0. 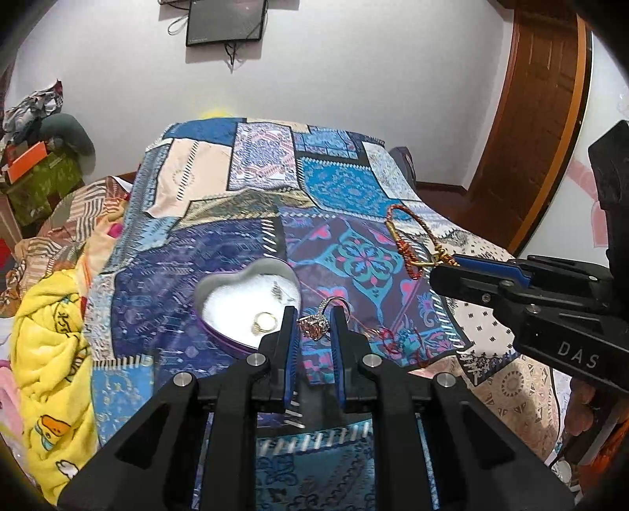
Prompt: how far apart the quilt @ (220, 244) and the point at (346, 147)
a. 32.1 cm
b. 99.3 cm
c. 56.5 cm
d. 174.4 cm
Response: c.

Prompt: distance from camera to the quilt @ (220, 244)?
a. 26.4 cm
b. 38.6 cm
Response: a.

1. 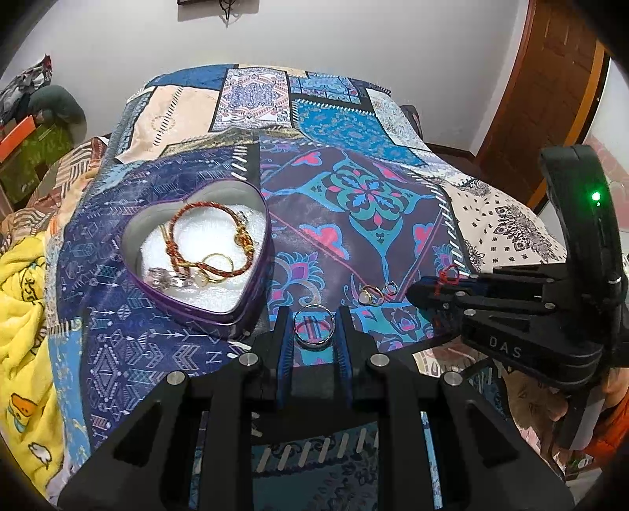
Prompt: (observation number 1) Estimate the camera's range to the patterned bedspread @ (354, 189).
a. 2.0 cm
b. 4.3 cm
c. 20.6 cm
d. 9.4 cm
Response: c.

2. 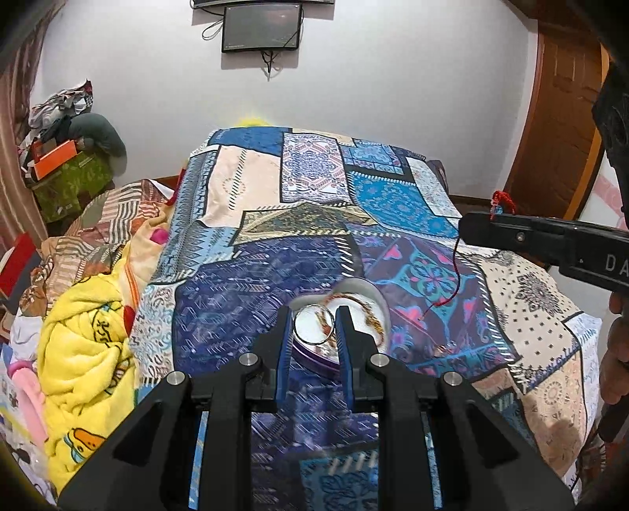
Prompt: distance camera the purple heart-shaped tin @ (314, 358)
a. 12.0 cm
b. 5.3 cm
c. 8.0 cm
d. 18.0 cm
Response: d.

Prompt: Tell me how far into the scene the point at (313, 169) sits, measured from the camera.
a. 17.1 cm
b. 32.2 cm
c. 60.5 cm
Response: c.

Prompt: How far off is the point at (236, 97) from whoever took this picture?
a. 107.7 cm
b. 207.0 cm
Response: a.

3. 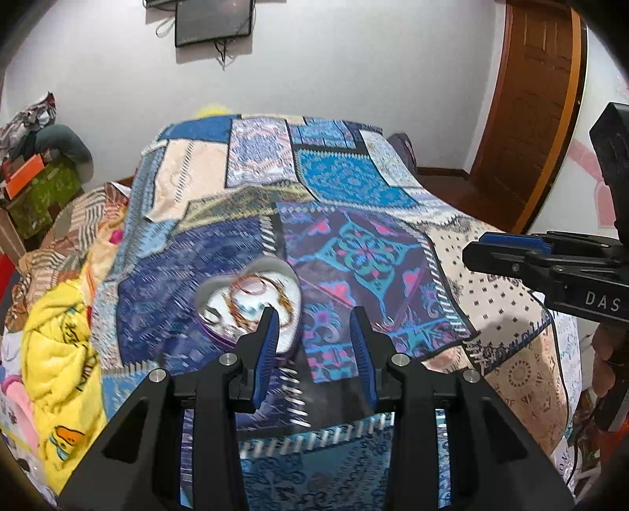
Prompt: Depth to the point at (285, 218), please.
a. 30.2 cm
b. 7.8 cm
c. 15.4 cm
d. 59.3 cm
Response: a.

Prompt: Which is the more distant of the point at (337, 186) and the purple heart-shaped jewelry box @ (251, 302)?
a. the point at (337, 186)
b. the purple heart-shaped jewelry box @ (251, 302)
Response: a.

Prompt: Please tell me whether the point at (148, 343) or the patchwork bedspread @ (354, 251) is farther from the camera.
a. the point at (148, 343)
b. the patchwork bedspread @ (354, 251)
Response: b.

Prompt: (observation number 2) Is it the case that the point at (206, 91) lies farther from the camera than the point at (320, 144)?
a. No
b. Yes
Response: b.

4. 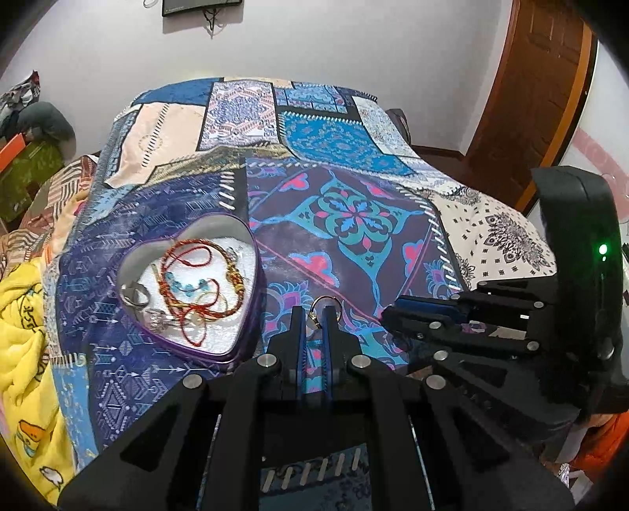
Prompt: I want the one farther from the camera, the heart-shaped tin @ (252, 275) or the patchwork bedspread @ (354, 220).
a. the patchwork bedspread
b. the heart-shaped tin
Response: a.

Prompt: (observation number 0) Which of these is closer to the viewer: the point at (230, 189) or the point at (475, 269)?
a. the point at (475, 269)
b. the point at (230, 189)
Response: a.

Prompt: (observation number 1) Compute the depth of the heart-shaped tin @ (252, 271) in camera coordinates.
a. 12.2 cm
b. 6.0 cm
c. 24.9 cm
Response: a.

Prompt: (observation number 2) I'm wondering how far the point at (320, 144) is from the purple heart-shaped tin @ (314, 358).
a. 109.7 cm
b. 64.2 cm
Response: b.

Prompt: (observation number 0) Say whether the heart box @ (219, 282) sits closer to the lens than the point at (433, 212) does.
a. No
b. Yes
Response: b.

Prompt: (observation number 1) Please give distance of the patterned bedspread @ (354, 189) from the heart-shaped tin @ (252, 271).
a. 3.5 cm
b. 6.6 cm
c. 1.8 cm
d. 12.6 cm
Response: d.

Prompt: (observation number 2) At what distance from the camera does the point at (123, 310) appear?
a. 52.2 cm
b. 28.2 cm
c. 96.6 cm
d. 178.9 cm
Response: b.

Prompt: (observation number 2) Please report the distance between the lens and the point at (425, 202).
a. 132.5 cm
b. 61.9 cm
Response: b.

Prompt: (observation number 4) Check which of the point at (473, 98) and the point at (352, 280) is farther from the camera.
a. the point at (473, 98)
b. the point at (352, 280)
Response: a.

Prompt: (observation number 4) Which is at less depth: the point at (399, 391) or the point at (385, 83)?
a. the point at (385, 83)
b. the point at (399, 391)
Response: b.

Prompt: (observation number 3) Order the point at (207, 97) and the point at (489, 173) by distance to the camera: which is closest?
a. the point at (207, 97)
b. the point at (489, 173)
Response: a.

